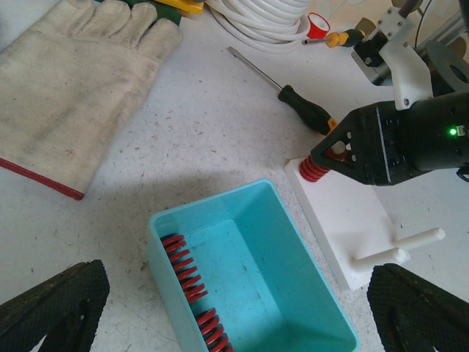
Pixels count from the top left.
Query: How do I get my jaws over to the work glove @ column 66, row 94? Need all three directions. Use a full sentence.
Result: Seen from the gripper's frame, the fingertips reach the work glove by moving 164 mm left, 29 mm up and 197 mm forward.
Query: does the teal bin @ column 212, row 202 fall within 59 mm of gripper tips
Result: no
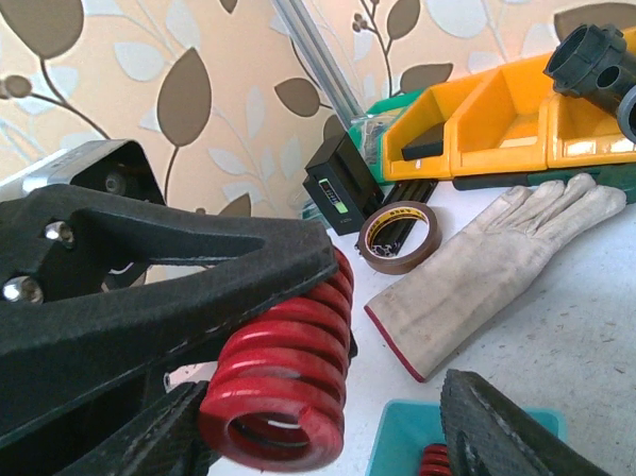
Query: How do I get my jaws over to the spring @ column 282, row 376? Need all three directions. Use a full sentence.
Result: Seen from the gripper's frame, the fingertips reach the spring @ column 282, row 376 by moving 7 mm left, 17 mm up and 12 mm back.
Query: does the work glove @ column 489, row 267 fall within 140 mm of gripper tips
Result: no
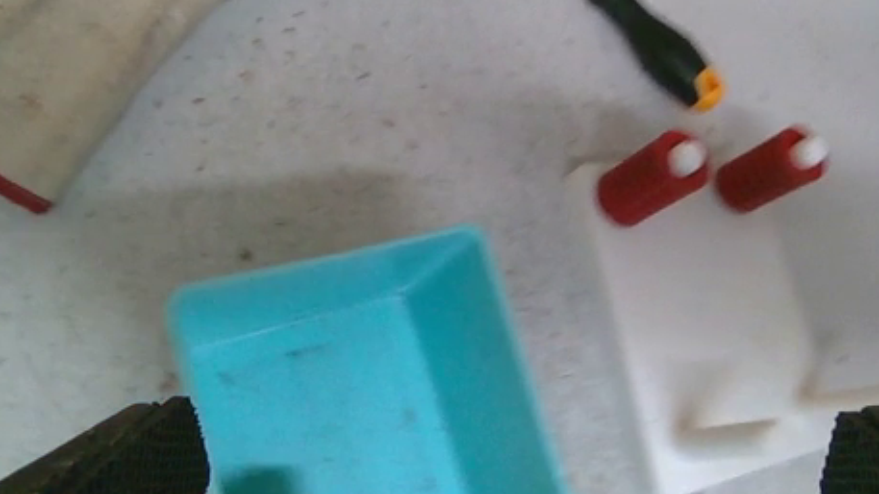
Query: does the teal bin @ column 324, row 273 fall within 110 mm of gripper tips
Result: no
